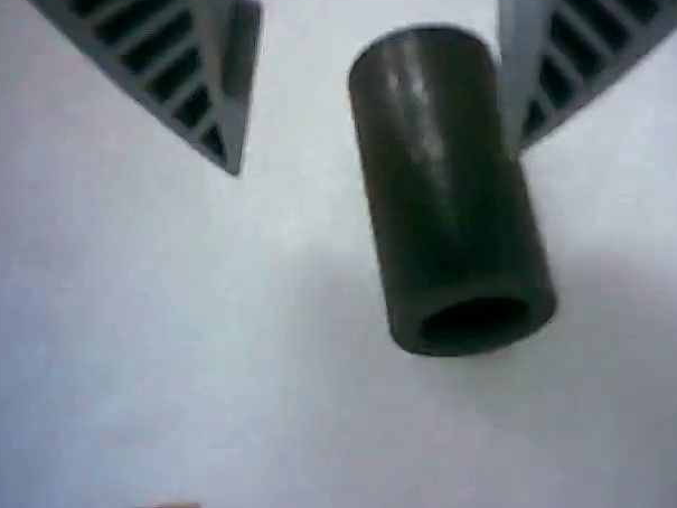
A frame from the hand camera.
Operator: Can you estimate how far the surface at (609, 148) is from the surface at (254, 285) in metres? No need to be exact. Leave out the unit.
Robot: 0.10
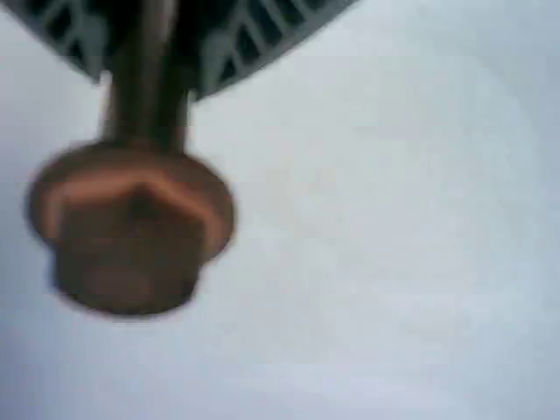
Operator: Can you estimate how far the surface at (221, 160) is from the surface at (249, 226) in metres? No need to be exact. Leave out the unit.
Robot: 0.04
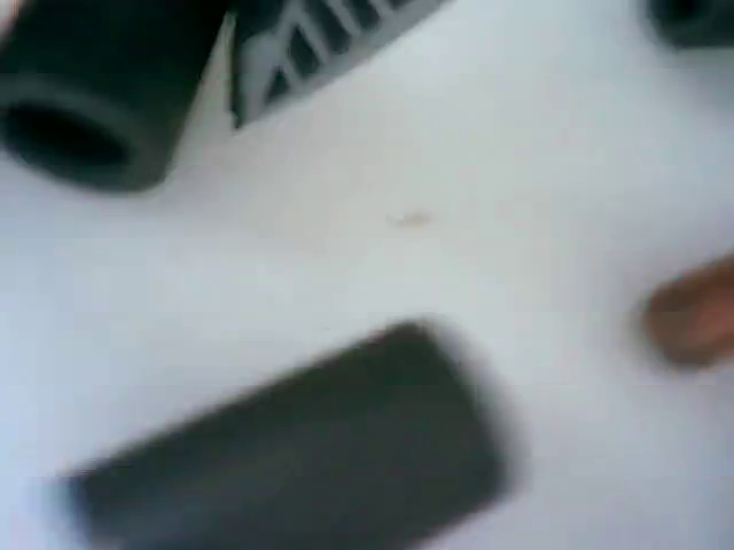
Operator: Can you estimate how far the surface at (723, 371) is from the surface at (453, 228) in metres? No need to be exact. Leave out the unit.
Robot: 0.08
